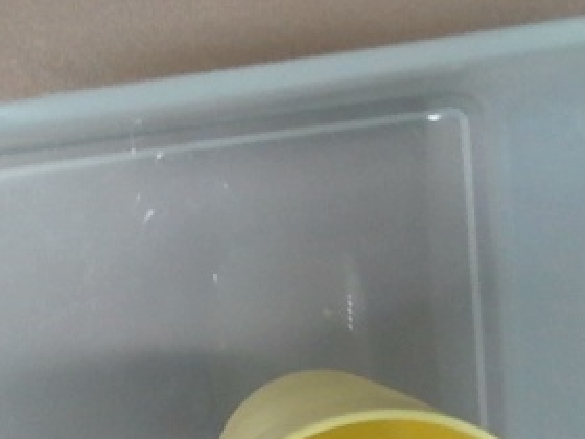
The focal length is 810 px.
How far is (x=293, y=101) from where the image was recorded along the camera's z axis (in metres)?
0.24

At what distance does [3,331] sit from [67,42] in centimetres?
8.9

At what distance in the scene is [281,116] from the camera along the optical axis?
0.796 feet

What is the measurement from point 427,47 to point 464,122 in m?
0.11

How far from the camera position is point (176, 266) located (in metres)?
0.25

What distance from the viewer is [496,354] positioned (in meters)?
0.26

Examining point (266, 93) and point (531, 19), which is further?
point (531, 19)

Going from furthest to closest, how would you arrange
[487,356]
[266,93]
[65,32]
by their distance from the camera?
[487,356], [65,32], [266,93]

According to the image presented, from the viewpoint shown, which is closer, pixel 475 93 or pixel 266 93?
pixel 266 93

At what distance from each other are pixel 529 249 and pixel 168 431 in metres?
0.13

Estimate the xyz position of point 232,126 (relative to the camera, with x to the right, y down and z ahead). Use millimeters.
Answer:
(-18, -27, 242)

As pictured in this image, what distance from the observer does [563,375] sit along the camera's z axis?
0.26 meters

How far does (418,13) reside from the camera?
9.56 inches

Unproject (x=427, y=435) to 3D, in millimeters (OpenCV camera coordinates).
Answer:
(36, 59, 217)

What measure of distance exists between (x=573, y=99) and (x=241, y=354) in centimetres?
12.5

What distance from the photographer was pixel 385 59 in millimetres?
145

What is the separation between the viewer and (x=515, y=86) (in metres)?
0.24

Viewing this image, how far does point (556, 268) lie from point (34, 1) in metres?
0.17

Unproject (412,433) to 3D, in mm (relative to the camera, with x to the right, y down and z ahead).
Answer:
(33, 59, 221)

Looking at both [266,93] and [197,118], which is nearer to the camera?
[266,93]

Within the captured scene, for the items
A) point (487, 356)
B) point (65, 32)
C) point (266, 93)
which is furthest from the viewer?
point (487, 356)

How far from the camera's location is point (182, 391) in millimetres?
251

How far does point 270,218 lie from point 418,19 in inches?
2.81
